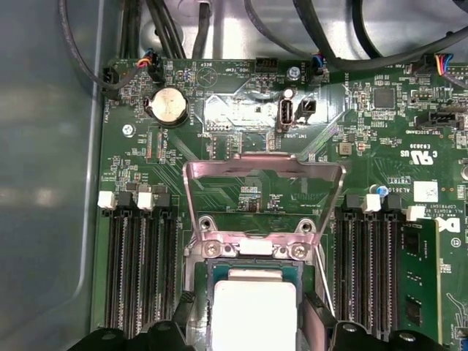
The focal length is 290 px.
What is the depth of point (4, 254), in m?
0.104
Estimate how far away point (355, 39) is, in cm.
18.1
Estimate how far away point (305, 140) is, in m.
0.164
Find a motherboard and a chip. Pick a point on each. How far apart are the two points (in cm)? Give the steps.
Motherboard: pixel (392, 124), depth: about 16.3 cm
Chip: pixel (384, 95), depth: about 16.4 cm
Offset in the image plane: about 1.7 cm
Depth offset = 16.4 - 16.3 = 0.1 cm
Total distance = sqrt(offset in the image plane^2 + depth offset^2) = sqrt(1.7^2 + 0.1^2) = 1.7 cm
